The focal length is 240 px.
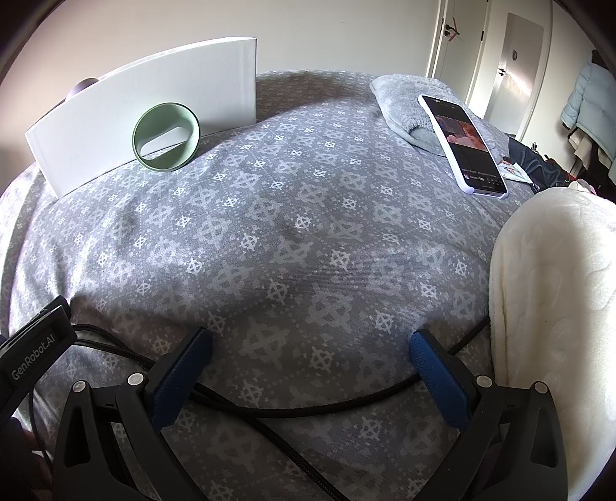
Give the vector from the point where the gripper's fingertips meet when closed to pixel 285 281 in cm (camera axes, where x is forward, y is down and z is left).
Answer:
(0.2, -2.6, 1.2)

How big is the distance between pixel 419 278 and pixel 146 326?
16.7 centimetres

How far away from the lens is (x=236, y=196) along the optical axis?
0.545 ft

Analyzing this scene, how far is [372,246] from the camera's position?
0.488 feet

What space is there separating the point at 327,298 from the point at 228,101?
0.758 feet

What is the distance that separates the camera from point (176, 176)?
17.9 centimetres

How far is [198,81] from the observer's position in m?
0.18

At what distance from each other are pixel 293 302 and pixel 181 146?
0.645 ft

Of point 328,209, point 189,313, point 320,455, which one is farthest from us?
point 328,209

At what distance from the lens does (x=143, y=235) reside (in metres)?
0.14

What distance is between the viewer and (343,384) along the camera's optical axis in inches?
4.22

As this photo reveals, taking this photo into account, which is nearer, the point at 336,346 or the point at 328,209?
the point at 336,346

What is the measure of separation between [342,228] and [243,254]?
0.216 ft

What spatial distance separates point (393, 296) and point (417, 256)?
36mm

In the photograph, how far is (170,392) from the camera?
0.06m

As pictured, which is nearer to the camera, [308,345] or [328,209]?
[308,345]

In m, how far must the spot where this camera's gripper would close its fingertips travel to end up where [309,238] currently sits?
0.06

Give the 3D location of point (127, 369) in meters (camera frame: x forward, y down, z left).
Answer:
(0.097, 0.060, 0.099)

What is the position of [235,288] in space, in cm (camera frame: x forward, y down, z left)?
(12.7, 1.4, 3.8)

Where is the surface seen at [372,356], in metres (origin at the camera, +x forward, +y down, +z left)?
(0.116, 0.049, -0.035)

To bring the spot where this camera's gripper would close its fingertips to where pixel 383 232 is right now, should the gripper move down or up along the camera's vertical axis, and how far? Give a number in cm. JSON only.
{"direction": "up", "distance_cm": 5.6}

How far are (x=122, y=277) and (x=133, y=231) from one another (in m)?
0.04

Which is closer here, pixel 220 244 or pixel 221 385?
pixel 221 385

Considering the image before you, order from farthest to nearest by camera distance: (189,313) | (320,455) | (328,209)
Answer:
(328,209) > (189,313) > (320,455)

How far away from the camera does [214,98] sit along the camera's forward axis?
201mm

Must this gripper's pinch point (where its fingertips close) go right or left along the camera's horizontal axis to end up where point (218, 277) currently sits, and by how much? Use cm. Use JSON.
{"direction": "left", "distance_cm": 4.9}

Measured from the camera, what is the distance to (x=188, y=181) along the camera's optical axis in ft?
0.58
